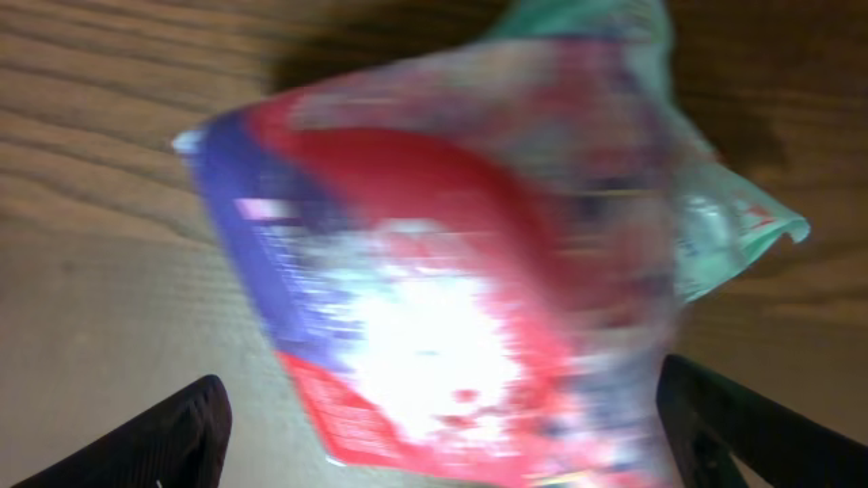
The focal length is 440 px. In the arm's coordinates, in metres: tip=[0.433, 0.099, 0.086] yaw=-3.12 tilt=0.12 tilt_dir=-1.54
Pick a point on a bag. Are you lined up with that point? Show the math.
Bag: pixel (461, 258)
Spot straight below the gripper: (431, 259)
Gap right in the image ≈ 0.008 m
Gap up in the image ≈ 0.028 m
Image right, in the arm's axes = (cos(yaw), sin(yaw)) = (cos(-3.12), sin(-3.12)) = (-1.000, -0.022)
Image up, in the arm's axes = (-sin(yaw), cos(yaw)) = (0.022, -1.000)
Move = gap right * image right + gap up * image up = 0.008 * (-1.000, -0.022) + 0.028 * (0.022, -1.000) = (-0.007, -0.028) m
Goal = tip + move = (0.433, 0.099) + (-0.007, -0.028) = (0.426, 0.071) m
Distance to move = sqrt((-0.007)^2 + (-0.028)^2) = 0.029 m
Lined up (within 0.02 m)? 0.029 >= 0.02, so no
